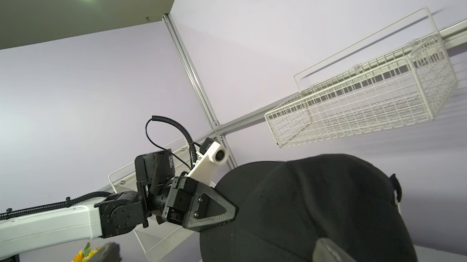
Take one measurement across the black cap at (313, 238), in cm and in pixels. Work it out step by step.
Actual span ≈ 22.8 cm
Edges: (201, 251), (406, 228)
Span in the image = √((406 − 201)² + (251 − 228)²) = 206 px
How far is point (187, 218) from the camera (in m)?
0.312
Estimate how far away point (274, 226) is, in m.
0.170
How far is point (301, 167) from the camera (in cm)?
18.5
